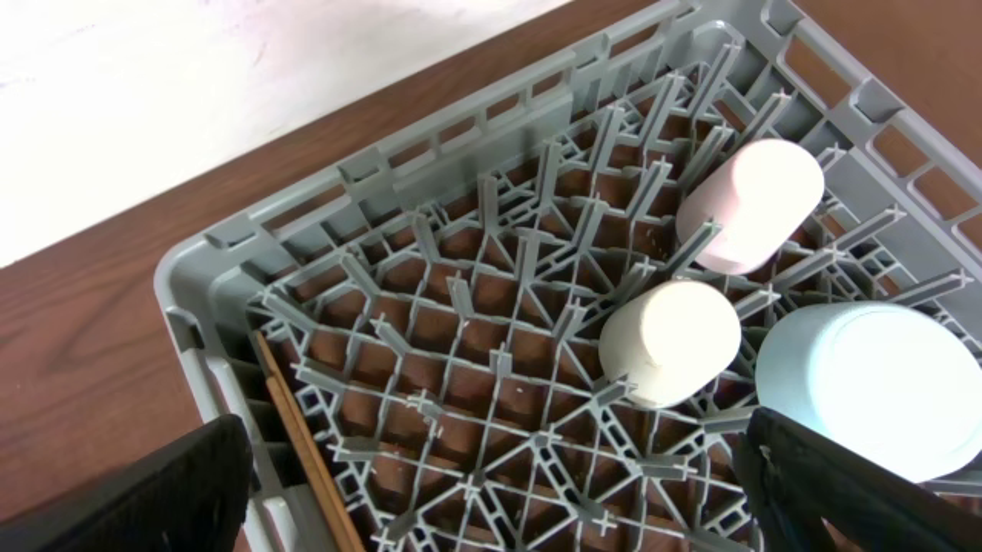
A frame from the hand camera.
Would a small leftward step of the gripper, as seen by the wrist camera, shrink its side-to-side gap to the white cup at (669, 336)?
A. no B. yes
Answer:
A. no
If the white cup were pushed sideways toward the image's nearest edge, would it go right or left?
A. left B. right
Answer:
B. right
